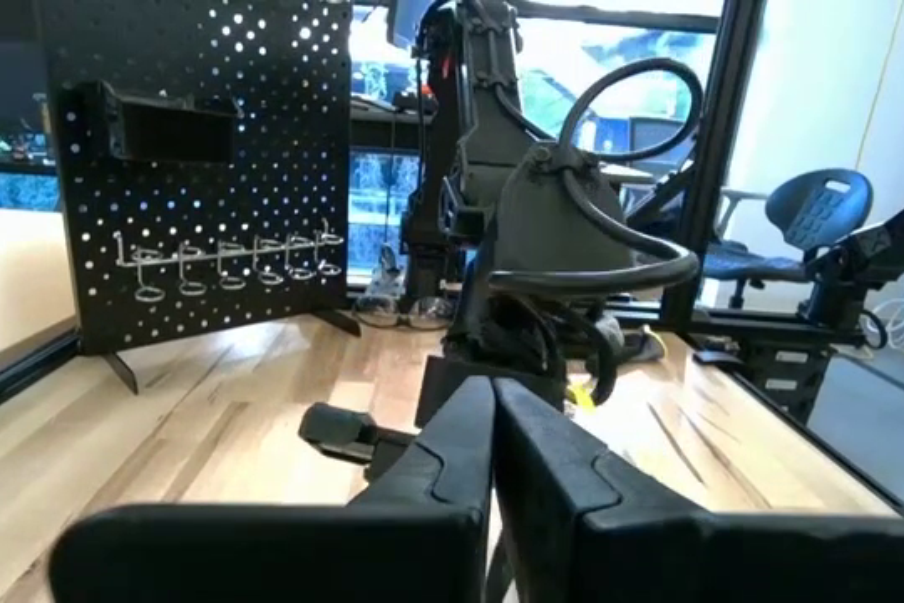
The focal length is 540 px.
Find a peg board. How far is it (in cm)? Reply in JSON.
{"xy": [256, 52], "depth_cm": 53.5}
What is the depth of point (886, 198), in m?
2.841
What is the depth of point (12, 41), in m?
2.339
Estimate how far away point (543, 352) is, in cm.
27.5
